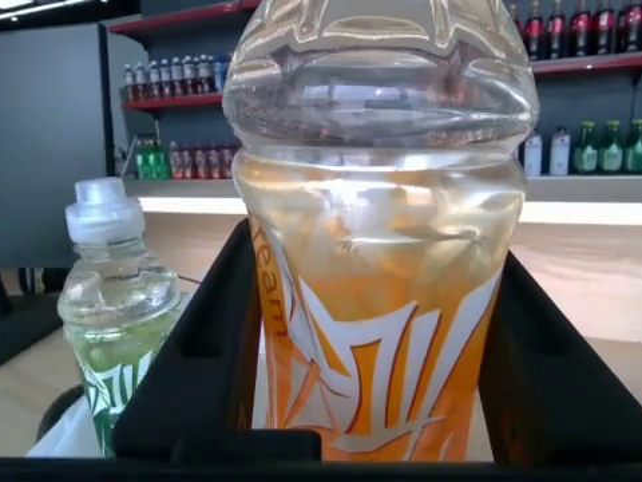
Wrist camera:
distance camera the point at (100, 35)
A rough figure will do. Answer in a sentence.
Looking through the camera, the point at (100, 35) is about 0.6 m away.

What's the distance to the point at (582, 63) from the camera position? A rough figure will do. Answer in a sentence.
The z-distance from the camera to the point at (582, 63) is 1.7 m.

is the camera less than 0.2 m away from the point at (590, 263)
no

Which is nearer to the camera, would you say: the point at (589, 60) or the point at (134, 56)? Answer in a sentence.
Of the two, the point at (589, 60) and the point at (134, 56), the one nearest the camera is the point at (589, 60).

